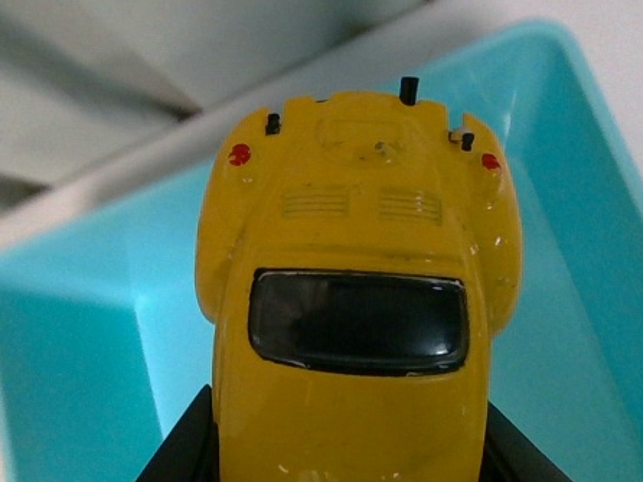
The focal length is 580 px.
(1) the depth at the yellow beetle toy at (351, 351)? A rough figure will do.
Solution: The camera sees the yellow beetle toy at (351, 351) at a depth of 7 cm.
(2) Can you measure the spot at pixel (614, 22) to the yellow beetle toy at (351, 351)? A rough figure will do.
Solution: The real-world distance between the spot at pixel (614, 22) and the yellow beetle toy at (351, 351) is approximately 28 cm.
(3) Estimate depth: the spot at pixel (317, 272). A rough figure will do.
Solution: The scene depth at the spot at pixel (317, 272) is 7 cm.
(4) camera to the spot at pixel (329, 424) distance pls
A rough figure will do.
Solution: The estimated depth of the spot at pixel (329, 424) from the camera is 7 cm.
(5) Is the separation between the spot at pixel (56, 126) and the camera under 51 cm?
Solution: yes
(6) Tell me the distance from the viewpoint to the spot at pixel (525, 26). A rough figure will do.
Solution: The camera is separated from the spot at pixel (525, 26) by 19 cm.
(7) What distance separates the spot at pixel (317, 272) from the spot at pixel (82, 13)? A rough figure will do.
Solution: The distance from the spot at pixel (317, 272) to the spot at pixel (82, 13) is 20 cm.
